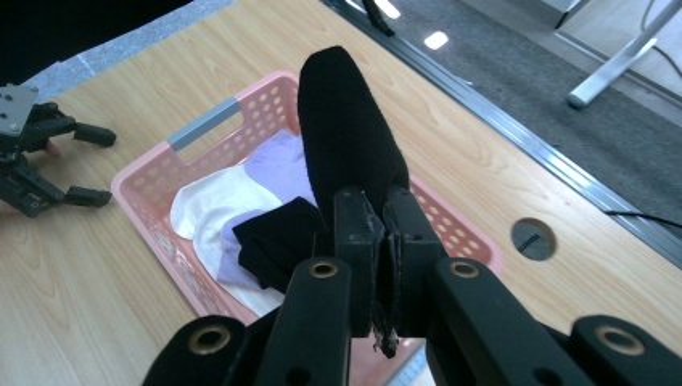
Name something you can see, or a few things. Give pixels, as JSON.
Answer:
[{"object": "black sock", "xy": [346, 145]}]

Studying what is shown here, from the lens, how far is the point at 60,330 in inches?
13.36

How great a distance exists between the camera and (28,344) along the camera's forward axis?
1.095ft

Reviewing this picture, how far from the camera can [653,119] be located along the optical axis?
121.9 centimetres

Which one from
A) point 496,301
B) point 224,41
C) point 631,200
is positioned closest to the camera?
point 496,301

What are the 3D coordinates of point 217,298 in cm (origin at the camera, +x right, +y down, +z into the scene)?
(-12.1, 10.5, 34.5)

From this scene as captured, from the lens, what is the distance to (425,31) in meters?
1.422

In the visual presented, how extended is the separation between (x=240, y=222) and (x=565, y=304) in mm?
342

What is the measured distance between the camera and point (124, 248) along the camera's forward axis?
375 millimetres

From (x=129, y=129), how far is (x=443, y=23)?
1.368 meters

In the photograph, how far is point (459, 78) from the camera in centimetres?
130.0

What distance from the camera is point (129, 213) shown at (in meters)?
0.303

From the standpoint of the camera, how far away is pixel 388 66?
492 mm

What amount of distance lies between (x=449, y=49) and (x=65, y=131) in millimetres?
1330

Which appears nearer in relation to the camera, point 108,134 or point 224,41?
point 108,134

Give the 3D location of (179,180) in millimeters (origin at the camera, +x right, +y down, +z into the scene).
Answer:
(-171, -12, 371)

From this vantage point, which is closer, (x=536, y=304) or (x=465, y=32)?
(x=536, y=304)

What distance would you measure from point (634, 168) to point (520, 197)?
1.057 m
